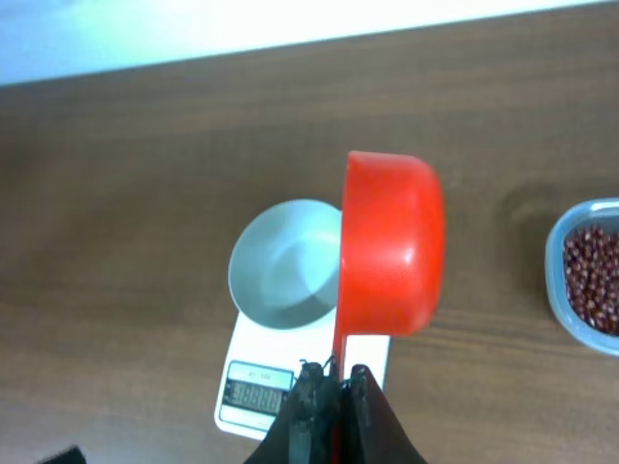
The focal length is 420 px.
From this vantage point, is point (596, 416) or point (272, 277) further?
point (272, 277)

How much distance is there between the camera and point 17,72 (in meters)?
0.824

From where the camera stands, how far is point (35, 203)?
0.663 meters

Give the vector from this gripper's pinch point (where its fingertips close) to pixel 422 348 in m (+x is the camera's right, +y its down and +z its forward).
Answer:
(0.096, 0.072, 0.281)

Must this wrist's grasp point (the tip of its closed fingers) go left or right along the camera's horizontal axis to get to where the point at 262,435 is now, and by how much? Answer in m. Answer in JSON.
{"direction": "left", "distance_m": 0.049}

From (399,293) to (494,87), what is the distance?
0.464 metres

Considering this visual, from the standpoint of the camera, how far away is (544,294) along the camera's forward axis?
0.358 meters

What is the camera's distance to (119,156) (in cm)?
64.5

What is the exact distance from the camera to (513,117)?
17.55 inches

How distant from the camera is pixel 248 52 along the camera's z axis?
0.654 m

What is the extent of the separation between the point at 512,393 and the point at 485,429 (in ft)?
0.122

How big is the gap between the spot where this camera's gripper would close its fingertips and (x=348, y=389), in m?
0.012

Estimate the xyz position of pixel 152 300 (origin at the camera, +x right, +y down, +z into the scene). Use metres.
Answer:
(-0.182, 0.081, 0.506)

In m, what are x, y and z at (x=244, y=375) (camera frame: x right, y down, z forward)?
(-0.061, 0.136, 0.403)

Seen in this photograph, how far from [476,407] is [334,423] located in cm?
31.6

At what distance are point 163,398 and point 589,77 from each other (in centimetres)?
57.5

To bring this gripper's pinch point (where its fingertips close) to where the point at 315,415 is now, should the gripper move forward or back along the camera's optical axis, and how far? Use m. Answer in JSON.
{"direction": "back", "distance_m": 0.026}

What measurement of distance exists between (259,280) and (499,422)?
0.797ft

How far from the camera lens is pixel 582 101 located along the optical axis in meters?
0.427

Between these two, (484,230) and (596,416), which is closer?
(596,416)

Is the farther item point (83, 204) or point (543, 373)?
point (83, 204)

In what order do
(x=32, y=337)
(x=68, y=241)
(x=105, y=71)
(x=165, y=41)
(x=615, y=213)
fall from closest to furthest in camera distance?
(x=615, y=213), (x=32, y=337), (x=68, y=241), (x=165, y=41), (x=105, y=71)

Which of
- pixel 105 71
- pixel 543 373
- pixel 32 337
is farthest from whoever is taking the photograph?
pixel 105 71

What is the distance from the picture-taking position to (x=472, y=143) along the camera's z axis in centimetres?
45.0

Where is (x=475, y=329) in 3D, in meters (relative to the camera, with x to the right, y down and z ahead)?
(0.150, 0.088, 0.366)

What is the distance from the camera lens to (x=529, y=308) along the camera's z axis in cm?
35.7

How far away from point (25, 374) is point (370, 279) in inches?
22.71
